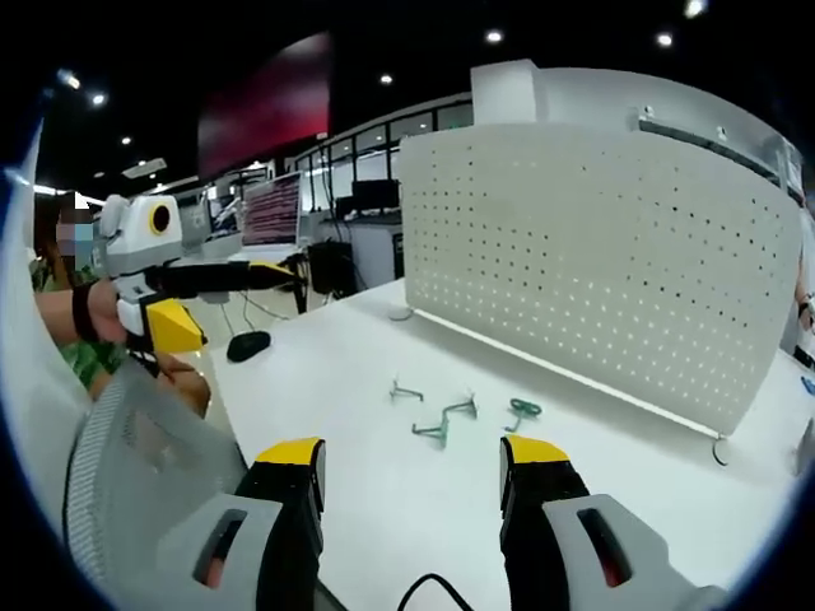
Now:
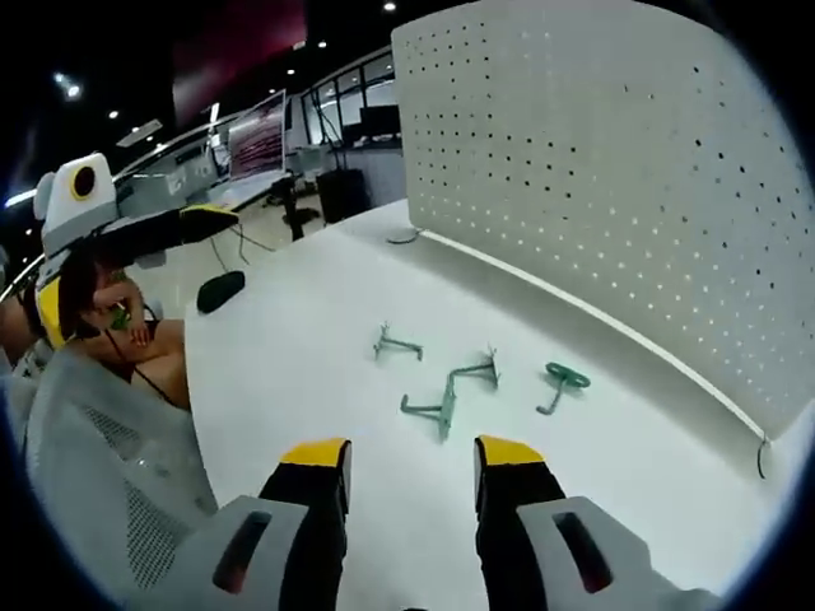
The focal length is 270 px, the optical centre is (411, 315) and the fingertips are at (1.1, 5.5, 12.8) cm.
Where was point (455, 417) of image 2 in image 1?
[449, 436]
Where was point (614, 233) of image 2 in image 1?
[579, 297]
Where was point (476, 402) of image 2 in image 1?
[463, 427]
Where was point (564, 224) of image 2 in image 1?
[532, 298]
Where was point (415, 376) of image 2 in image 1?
[420, 411]
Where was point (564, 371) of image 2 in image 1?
[523, 403]
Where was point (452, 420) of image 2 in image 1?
[447, 438]
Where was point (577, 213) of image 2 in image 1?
[548, 286]
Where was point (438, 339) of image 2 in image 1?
[433, 387]
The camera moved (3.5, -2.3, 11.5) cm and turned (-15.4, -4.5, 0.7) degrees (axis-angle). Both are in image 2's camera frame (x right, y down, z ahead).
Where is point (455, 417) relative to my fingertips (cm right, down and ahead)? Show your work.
Same point in image 1: (449, 436)
Lens distortion: too large to triangulate
Depth ~ 20.2 cm
Right of the camera ~ 3.5 cm
Down from the camera ~ 8.1 cm
Offset = (right, down, depth) - fingertips = (3.5, 8.1, 20.2) - (1.1, 5.5, 12.8) = (2.4, 2.6, 7.4) cm
If I closed now, would that point be between the fingertips? no
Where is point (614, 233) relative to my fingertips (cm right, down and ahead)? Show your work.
Same point in image 1: (579, 297)
Lens distortion: too large to triangulate
Depth ~ 20.7 cm
Right of the camera ~ 20.5 cm
Down from the camera ~ -8.3 cm
Offset = (right, down, depth) - fingertips = (20.5, -8.3, 20.7) - (1.1, 5.5, 12.8) = (19.4, -13.8, 7.9) cm
If I closed now, would that point be between the fingertips? no
